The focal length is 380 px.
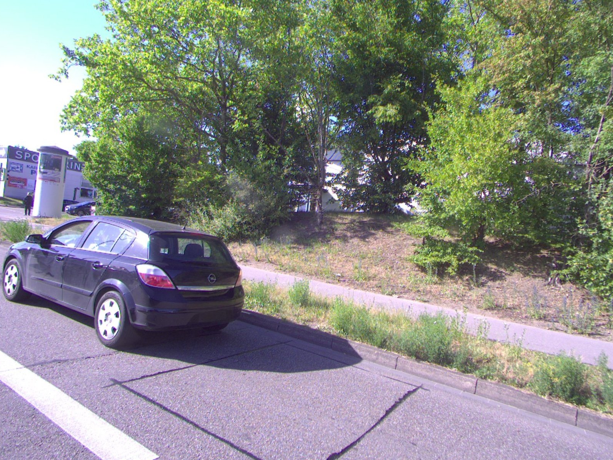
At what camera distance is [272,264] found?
39.9 ft

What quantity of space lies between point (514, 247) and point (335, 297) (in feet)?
22.7

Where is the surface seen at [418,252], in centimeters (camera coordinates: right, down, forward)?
(332, 63, 1097)

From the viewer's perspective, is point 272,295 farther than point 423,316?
Yes

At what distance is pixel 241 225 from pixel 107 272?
10953 mm

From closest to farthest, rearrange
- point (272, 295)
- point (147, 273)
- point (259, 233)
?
point (147, 273) < point (272, 295) < point (259, 233)

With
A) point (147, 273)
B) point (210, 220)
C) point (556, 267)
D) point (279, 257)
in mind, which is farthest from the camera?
point (210, 220)

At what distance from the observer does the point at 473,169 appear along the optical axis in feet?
29.5

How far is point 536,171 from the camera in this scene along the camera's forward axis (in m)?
9.41

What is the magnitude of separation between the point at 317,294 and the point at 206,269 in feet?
12.1

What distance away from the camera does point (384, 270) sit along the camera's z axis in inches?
436

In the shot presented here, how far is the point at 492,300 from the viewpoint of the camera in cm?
858

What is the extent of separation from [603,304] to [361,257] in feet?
18.7

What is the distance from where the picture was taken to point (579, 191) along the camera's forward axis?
342 inches

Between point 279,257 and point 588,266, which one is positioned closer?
point 588,266

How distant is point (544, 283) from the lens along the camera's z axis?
928 centimetres

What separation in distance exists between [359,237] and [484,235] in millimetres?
4250

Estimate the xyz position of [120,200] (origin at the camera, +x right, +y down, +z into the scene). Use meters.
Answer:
(-8.74, -1.31, 18.36)

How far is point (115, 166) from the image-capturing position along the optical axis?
18.1 metres

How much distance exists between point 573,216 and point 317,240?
7.90 meters

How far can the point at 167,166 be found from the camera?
18.5 meters

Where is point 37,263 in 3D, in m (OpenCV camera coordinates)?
(-3.70, 0.45, 5.42)

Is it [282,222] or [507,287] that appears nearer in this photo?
[507,287]
